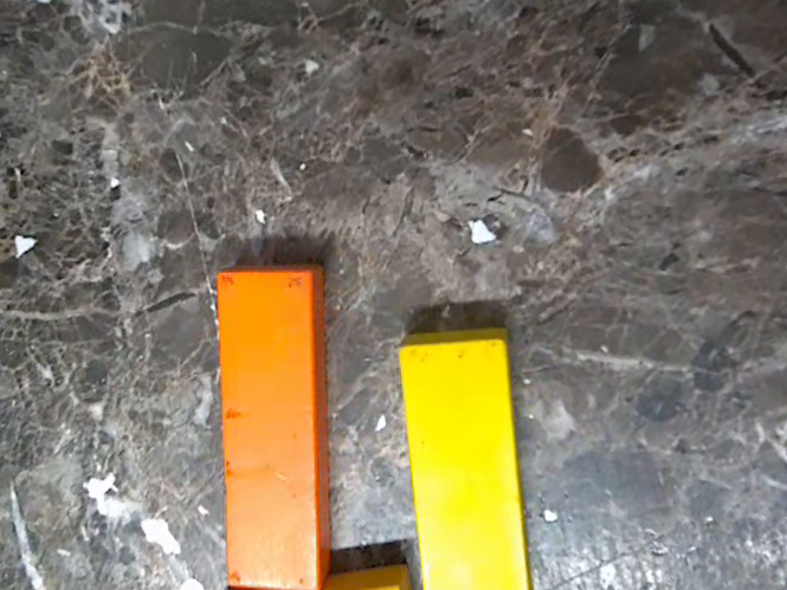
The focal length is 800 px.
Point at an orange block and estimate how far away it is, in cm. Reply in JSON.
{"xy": [272, 300], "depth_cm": 23.1}
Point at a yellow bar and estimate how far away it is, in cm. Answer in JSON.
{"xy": [455, 365], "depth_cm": 22.0}
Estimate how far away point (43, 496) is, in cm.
26.9
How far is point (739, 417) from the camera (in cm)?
21.8
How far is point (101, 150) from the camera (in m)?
0.256
